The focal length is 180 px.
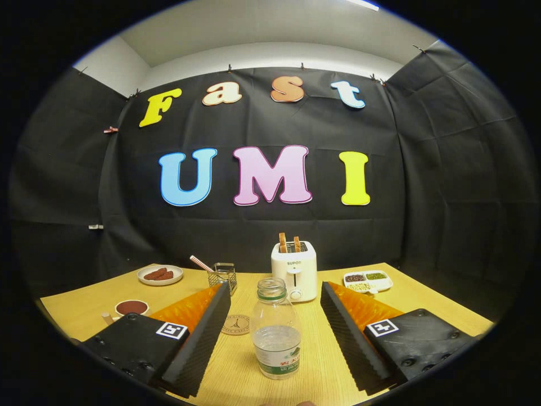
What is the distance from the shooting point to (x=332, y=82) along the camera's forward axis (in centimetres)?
86.9

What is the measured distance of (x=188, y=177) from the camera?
83.7 centimetres

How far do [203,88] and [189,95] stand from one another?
101 millimetres

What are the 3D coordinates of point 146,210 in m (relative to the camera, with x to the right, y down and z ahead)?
(-0.667, 0.039, 0.831)

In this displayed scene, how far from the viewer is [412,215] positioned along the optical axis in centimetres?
77.4

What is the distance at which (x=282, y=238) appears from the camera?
21.41 inches

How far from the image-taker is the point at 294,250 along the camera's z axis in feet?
1.638

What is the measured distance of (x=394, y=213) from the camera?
0.805m

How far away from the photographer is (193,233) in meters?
0.816

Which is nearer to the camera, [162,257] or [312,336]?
[312,336]

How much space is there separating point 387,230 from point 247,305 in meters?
0.780

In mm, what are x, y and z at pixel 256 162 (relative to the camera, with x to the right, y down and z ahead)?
(-67, -216, 832)

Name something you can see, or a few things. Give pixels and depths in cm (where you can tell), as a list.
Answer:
- white cup [132, 309]
- white toaster [294, 269]: 43.4 cm
- plate [159, 274]: 57.6 cm
- round brown coaster [236, 323]: 32.2 cm
- worktop [420, 299]
- clear plastic bottle [276, 330]

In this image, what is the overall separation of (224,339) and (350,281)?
16.61 inches

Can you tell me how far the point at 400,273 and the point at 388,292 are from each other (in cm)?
17.7

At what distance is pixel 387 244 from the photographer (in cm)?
79.3

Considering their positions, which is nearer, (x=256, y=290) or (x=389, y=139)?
(x=256, y=290)

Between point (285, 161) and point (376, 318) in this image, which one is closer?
point (376, 318)
